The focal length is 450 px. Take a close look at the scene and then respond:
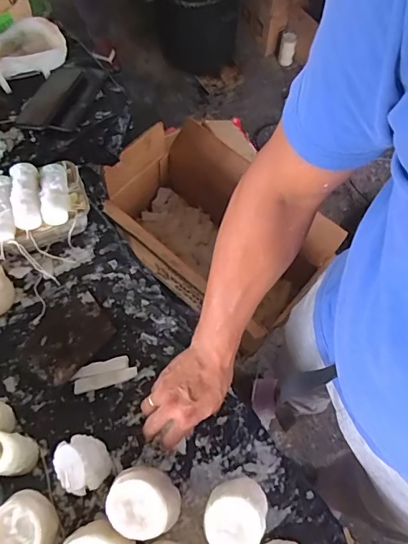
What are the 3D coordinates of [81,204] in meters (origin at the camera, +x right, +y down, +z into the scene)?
(-0.196, -0.109, 0.718)

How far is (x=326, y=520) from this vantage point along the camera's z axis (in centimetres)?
58.7

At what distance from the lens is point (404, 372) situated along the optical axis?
0.303m

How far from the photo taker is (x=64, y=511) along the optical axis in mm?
606

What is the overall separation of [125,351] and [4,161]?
1.229 ft

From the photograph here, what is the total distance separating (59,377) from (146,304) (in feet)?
0.529

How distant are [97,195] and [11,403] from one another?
1.296 ft

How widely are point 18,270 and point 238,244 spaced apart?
0.419 metres

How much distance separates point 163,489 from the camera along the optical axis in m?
0.545

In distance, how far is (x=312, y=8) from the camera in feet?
6.012

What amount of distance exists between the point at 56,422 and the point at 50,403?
0.092 feet

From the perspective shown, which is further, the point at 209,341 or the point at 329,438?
the point at 329,438

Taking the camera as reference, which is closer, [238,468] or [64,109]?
[238,468]

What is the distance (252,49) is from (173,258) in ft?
4.308

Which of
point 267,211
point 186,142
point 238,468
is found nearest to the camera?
point 267,211

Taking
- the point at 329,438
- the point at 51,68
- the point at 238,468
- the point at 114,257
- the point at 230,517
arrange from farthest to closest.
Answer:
the point at 329,438 → the point at 51,68 → the point at 114,257 → the point at 238,468 → the point at 230,517

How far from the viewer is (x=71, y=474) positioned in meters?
0.541

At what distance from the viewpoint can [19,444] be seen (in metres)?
0.564

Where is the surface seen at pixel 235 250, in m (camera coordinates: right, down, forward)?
(0.034, -0.024, 0.479)

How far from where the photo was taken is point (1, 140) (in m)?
0.764

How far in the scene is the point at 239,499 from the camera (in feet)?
1.688

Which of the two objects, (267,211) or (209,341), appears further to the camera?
(209,341)

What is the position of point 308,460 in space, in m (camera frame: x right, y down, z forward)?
(0.287, 0.515, 1.253)
